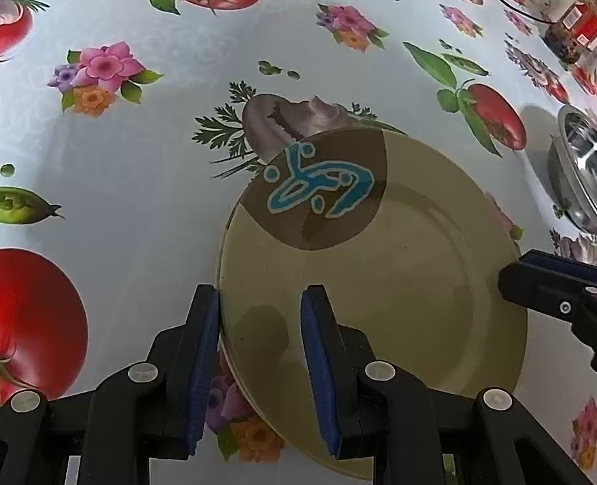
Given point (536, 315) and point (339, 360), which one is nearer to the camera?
point (339, 360)

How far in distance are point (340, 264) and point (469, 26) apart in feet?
1.126

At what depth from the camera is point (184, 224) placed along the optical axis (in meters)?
0.163

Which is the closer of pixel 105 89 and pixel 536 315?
pixel 105 89

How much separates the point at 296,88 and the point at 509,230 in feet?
0.537

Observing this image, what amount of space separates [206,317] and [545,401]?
0.719 ft

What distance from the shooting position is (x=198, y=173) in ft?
0.569

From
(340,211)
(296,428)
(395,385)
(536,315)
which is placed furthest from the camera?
(536,315)

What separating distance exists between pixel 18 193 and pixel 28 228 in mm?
18

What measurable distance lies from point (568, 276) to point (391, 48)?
8.23 inches

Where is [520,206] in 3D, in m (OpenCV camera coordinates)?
(0.159, -0.021, 0.247)

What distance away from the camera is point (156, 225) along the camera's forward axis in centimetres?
15.8

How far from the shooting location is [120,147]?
16.4cm

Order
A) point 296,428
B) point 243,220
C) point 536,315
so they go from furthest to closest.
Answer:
1. point 536,315
2. point 243,220
3. point 296,428

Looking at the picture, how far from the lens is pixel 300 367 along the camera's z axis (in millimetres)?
124

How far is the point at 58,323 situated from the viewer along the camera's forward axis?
0.130 metres

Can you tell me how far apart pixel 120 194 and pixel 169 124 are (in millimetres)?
45

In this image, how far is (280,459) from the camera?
141 mm

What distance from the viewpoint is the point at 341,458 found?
70 millimetres

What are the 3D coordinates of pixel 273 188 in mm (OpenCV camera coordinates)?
(-9, -20, 144)

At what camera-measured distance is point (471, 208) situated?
0.180 metres

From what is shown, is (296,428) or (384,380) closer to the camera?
(384,380)

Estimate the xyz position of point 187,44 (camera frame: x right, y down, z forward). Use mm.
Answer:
(-63, -115, 200)
